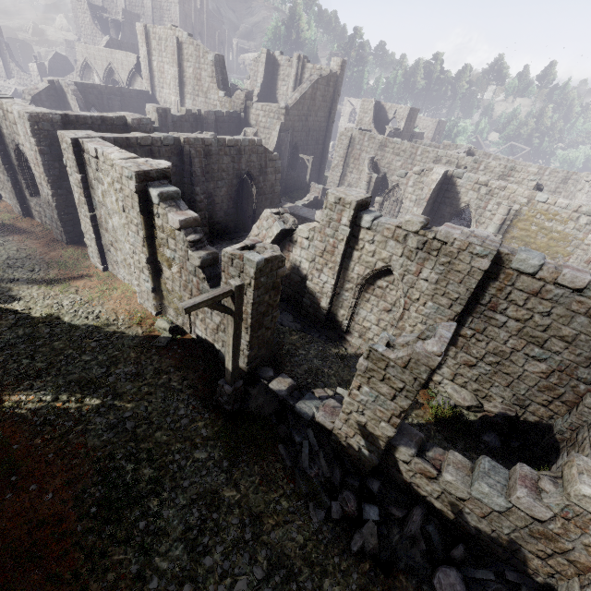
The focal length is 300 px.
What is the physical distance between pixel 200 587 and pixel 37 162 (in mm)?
18097

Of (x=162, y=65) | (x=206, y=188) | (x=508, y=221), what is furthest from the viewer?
(x=162, y=65)

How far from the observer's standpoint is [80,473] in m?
7.32

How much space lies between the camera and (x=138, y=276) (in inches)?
480

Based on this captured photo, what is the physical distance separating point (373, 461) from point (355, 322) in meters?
6.59

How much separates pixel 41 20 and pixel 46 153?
103m

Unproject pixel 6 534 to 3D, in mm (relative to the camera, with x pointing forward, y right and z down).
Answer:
(6148, -6004, 4967)

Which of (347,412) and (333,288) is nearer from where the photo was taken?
(347,412)

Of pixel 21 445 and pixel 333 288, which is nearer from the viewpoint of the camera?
pixel 21 445

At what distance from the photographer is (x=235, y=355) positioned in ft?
26.7

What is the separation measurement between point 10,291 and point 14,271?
73.4 inches

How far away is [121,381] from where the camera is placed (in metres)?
9.67

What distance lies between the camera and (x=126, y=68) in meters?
35.6

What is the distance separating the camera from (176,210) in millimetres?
9844

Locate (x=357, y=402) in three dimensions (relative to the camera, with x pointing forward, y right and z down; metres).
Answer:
(7.12, 1.50, 2.57)

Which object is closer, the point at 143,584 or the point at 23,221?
the point at 143,584

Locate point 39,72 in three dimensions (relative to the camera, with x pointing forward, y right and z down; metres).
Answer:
(39.41, -34.17, -29.74)

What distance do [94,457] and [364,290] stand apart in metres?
10.4

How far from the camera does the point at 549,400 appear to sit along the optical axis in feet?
31.0

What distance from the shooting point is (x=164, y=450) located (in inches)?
320

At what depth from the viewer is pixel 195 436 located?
8.59m

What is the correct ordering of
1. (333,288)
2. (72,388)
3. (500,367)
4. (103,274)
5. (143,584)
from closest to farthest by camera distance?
(143,584) < (72,388) < (500,367) < (333,288) < (103,274)

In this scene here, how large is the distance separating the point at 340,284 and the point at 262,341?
4685mm
